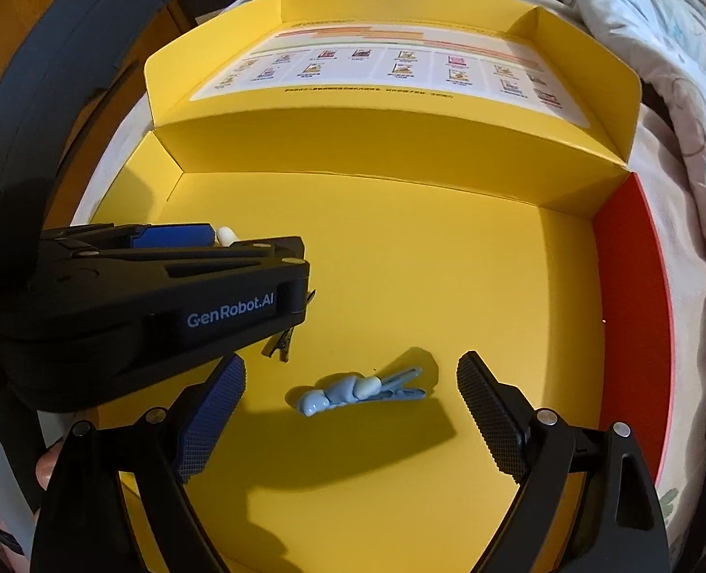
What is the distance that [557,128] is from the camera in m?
0.118

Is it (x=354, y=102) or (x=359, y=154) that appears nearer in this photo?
(x=354, y=102)

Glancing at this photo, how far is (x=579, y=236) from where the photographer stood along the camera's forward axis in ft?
0.479

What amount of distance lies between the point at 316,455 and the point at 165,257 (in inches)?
4.24

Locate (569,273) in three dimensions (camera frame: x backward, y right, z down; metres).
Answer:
(-0.139, 0.124, -0.006)

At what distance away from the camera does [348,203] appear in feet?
0.565

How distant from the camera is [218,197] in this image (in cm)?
19.2

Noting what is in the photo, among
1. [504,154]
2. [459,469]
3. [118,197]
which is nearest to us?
[459,469]

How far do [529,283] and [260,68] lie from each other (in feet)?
0.785

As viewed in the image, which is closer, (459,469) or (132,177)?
(459,469)

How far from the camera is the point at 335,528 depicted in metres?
0.109

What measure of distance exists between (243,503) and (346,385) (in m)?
0.088

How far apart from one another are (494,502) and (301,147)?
0.222m

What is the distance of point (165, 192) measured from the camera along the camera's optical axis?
7.78 inches

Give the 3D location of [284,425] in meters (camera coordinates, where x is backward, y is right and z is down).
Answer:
(-0.131, -0.033, 0.067)

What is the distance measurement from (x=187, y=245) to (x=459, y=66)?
0.207 m

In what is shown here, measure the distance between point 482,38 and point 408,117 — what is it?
0.194 meters

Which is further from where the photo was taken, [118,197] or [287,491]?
[118,197]

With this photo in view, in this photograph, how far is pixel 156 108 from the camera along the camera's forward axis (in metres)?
0.158

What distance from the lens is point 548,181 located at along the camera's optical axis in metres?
0.138

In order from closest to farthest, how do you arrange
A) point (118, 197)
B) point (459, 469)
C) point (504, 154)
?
point (459, 469)
point (504, 154)
point (118, 197)

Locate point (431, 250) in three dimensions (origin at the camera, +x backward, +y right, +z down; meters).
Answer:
(-0.154, 0.042, -0.019)

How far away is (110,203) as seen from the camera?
0.150m
